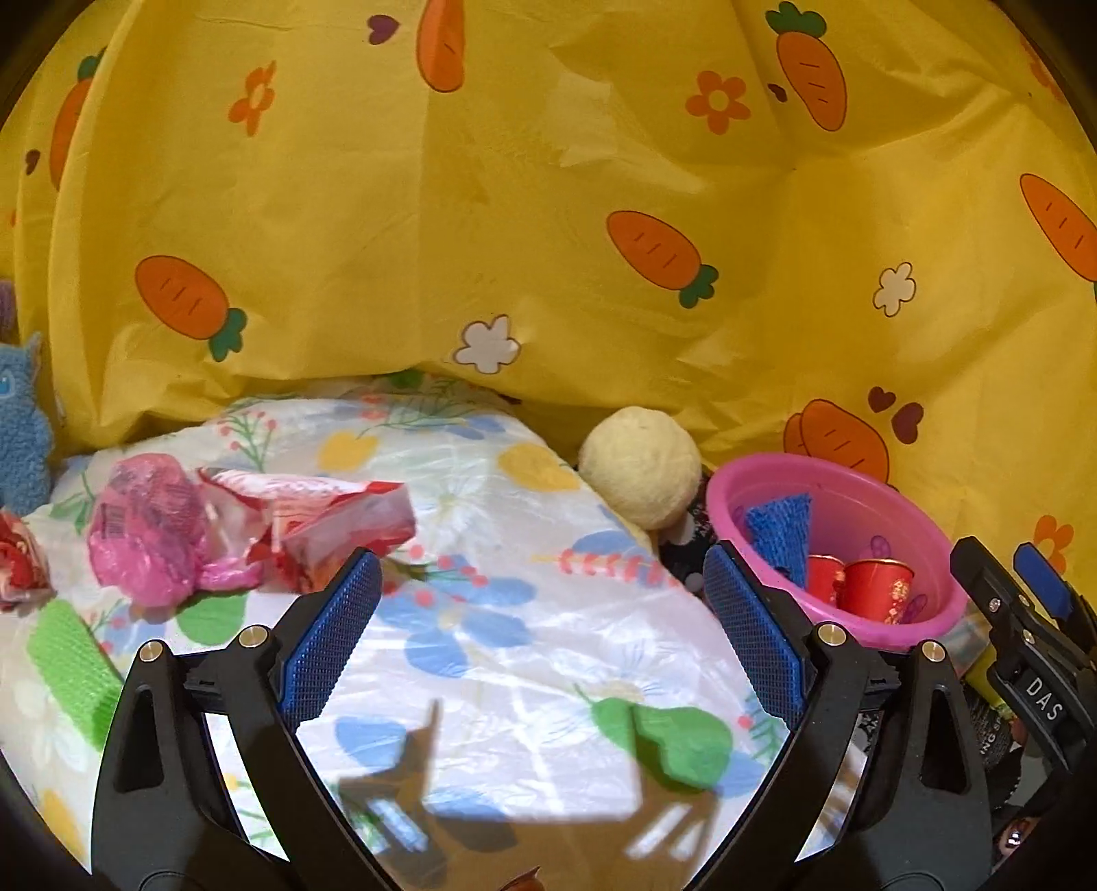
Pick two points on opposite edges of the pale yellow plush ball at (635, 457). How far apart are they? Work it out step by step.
True size ≈ 13.2 cm
Edge pixels: (601, 423), (686, 508)
Apparent size = sqrt((686 - 601)^2 + (508 - 423)^2) = 120 px
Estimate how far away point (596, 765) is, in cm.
15.8
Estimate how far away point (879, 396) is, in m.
0.35
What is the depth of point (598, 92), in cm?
34.9
